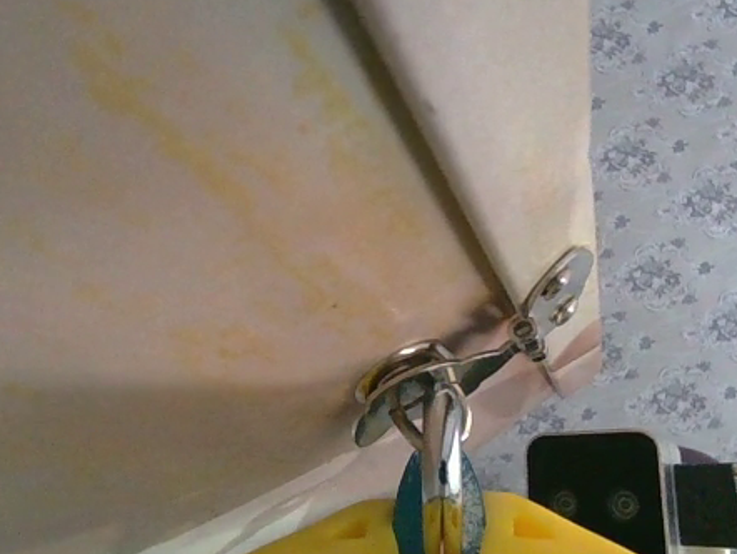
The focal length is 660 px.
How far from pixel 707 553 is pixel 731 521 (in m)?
0.011

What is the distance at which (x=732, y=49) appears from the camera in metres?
0.578

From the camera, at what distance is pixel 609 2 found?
24.18 inches

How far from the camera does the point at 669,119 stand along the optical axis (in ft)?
1.945

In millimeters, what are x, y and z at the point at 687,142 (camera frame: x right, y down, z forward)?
(297, -125, 587)

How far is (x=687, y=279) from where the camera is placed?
22.88 inches

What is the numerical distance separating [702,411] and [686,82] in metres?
0.306

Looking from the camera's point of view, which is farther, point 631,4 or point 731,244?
point 631,4

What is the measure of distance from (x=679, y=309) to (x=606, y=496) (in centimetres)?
45.9

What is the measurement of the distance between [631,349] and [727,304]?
96 millimetres

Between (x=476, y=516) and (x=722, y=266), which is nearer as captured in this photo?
(x=476, y=516)

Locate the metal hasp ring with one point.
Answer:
(396, 374)

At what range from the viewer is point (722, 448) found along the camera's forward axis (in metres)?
0.565

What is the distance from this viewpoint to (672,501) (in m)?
0.176

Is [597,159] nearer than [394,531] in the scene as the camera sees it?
No

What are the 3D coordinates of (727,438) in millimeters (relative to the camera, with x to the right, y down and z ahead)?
(327, 147, 564)

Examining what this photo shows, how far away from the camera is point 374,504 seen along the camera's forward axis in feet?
0.284

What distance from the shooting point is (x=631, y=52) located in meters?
0.606
